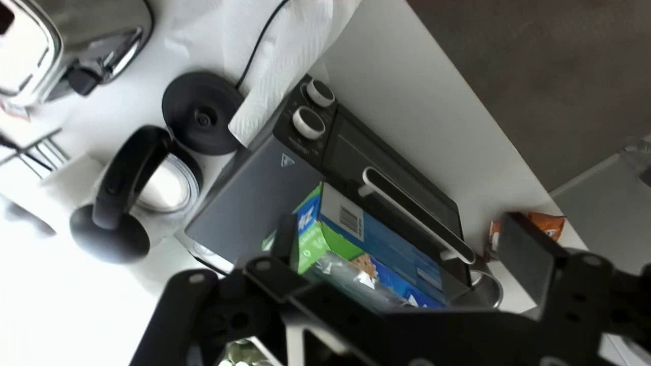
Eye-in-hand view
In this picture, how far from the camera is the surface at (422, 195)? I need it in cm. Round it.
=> 59
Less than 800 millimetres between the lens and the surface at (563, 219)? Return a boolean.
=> true
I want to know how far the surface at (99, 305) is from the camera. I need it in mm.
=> 780
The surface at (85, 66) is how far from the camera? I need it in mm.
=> 459
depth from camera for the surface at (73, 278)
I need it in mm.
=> 774
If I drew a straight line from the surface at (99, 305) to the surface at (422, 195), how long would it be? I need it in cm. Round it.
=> 69
